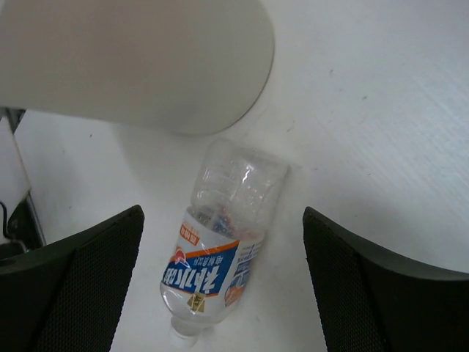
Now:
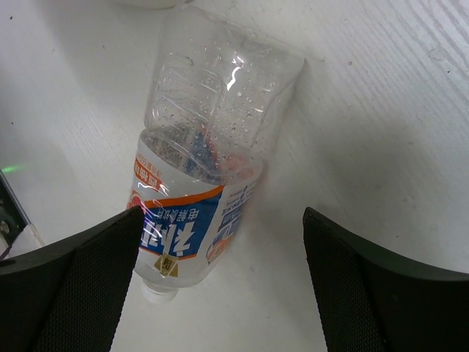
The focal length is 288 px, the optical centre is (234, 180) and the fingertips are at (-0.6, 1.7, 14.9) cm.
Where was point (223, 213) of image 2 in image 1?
[238, 261]
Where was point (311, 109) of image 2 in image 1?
[295, 196]
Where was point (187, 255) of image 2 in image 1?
[212, 293]
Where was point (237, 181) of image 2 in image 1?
[247, 239]
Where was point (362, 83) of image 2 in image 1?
[324, 179]
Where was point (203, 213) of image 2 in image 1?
[225, 260]
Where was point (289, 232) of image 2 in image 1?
[285, 284]
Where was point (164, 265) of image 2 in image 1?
[195, 301]
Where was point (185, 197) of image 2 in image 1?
[214, 248]
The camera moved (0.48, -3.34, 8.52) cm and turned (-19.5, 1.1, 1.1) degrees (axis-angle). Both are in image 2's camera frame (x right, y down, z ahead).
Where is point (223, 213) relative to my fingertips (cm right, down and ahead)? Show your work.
Match in image 1: (238, 261)
Lens distortion: small
Without the rotation = (238, 261) rotated by (19.5, -1.1, -1.1) degrees = (233, 161)
Shift in y = 161 − 213 = -52 px
Pixels from centre = 161 − 180 = -19 px
Depth = (focal length × move down − pixels from centre × move ahead) ÷ shift = (288 × (-3.34) − (-19) × 8.52) ÷ (-52) = (-961.92 − (-161.88)) ÷ (-52) = -800.04 ÷ (-52) = 15.4 cm
Right of the camera = (x − centre x) × depth ÷ focal length = (223 − 234) × 15.4 ÷ 288 = -0.6 cm
Down from the camera = (y − centre y) × depth ÷ focal length = (213 − 180) × 15.4 ÷ 288 = 1.8 cm
From the fingertips = (right, down, depth) − fingertips = (-0.6, 1.8, 15.4) − (-0.6, 1.7, 14.9) = (0.0, 0.1, 0.5) cm
Between the fingers? yes
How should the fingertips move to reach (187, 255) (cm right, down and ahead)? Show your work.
Match in image 1: (212, 293)
Lens distortion: small
Without the rotation = (212, 293) rotated by (19.5, -1.1, -1.1) degrees = (209, 190)
Shift in y = 190 − 255 = -65 px
Pixels from centre = 190 − 180 = 10 px
Depth = (focal length × move down − pixels from centre × move ahead) ÷ shift = (288 × (-3.34) − 10 × 8.52) ÷ (-65) = (-961.92 − 85.2) ÷ (-65) = -1047.12 ÷ (-65) = 16.1 cm
Right of the camera = (x − centre x) × depth ÷ focal length = (187 − 234) × 16.1 ÷ 288 = -2.6 cm
Down from the camera = (y − centre y) × depth ÷ focal length = (255 − 180) × 16.1 ÷ 288 = 4.2 cm
From the fingertips = (right, down, depth) − fingertips = (-2.6, 4.2, 16.1) − (-0.6, 1.7, 14.9) = (-2.0, 2.5, 1.2) cm
Between the fingers? no
